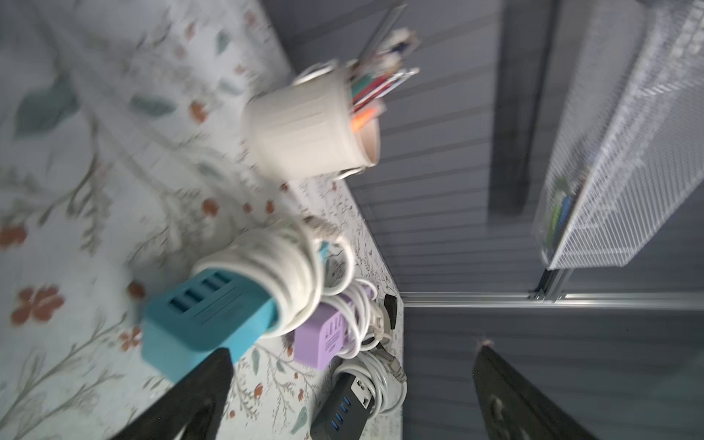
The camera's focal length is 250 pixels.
How far across, left or right, is the black power strip near (341, 419) from the jaws?
1.3 cm to the left
How far across, left or right, is the purple power strip near (321, 338) from the jaws?
Options: 3.1 cm to the left | 3.1 cm to the right
3.1 cm to the left
What's the tool-frame vertical offset between the gripper's line and the black power strip near (341, 419)?
Options: 23.7 cm up | 23.7 cm down
23.7 cm down
Along the approach vector, what's the offset from the TCP to the black power strip near (341, 419)?
Options: 18.1 cm | 9.7 cm
9.7 cm
From the tips of the fingers, how far forward along the approach axis is the purple power strip near (321, 338)?
Options: 5.2 cm | 10.8 cm
10.8 cm
